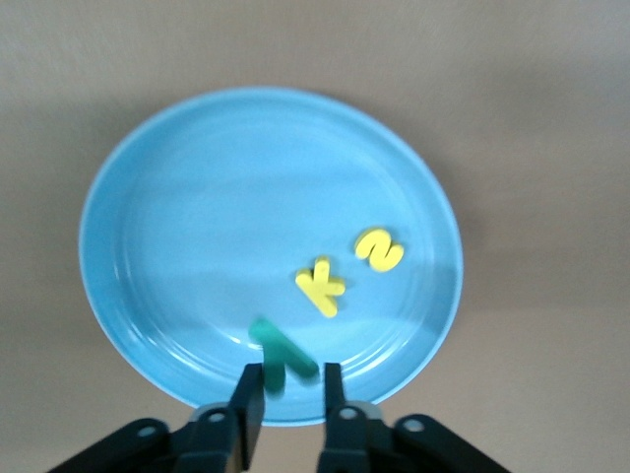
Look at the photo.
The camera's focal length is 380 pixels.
pixel x=494, y=17 distance from lens: 16.9 centimeters.
distance from pixel x=154, y=142 to pixel x=603, y=120: 21.7 centimeters.
camera range to the teal letter: 14.2 centimeters.
